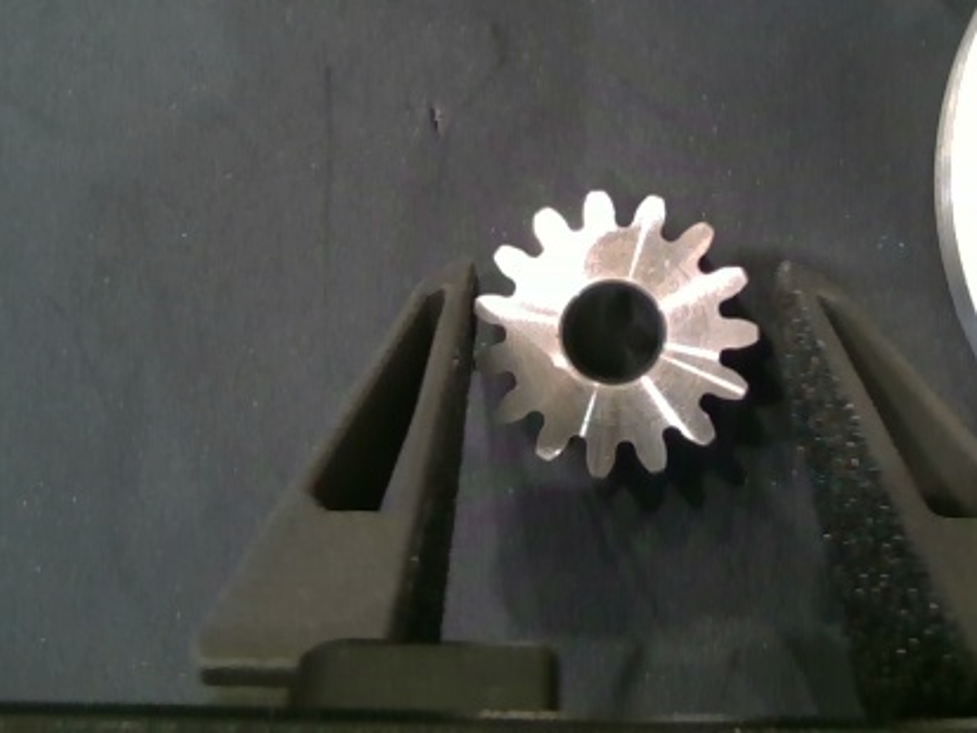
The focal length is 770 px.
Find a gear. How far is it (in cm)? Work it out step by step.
Position in the image: (616, 294)
Edge pixels: (601, 191), (632, 445)
Size in the image = sqrt((632 - 601)^2 + (445 - 191)^2) = 256 px
Real size: about 3.9 cm
Depth = focal length * real size / size in the image = 770 * 3.9 / 256 = 11.7 cm
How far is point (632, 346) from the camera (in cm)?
12.0
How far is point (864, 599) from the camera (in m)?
0.086
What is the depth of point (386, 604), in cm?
6.8
